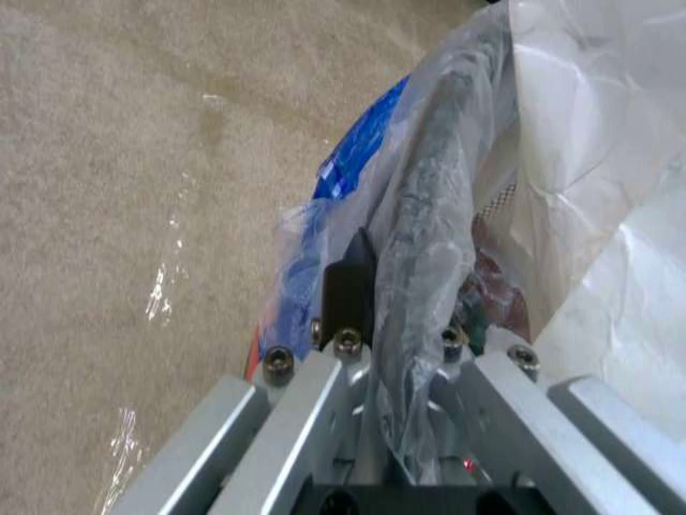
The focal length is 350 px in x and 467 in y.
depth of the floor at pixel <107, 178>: 51.4 cm
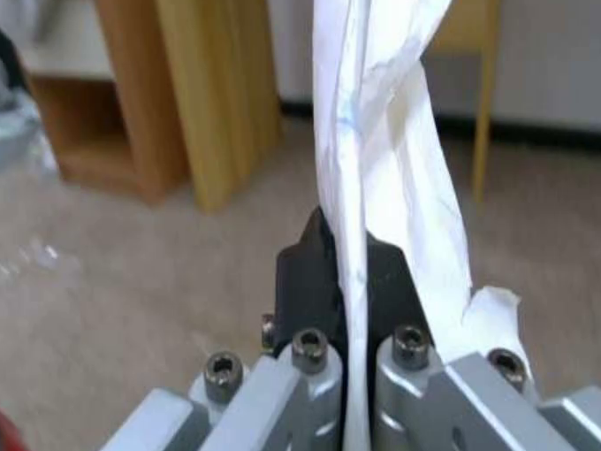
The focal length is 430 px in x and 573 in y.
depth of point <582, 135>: 111.6 cm
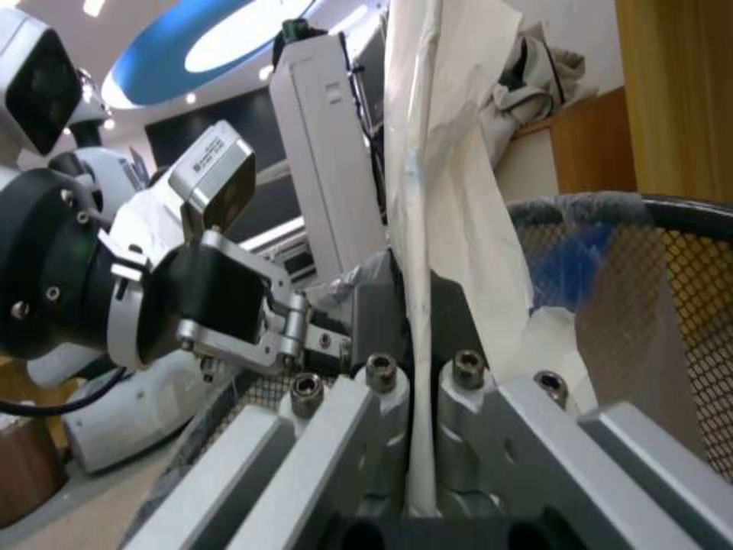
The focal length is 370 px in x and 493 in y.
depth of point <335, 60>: 191.3 cm
